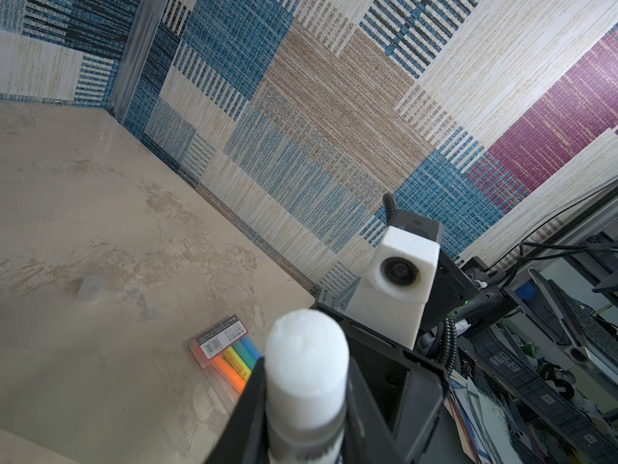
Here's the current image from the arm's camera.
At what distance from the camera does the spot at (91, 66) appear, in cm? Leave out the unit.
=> 58.3
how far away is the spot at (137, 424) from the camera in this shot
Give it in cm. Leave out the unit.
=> 29.5
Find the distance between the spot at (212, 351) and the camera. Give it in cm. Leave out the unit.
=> 39.0
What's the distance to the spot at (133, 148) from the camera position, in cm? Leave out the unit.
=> 61.5
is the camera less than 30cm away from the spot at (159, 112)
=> No.
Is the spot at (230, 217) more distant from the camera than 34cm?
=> Yes.
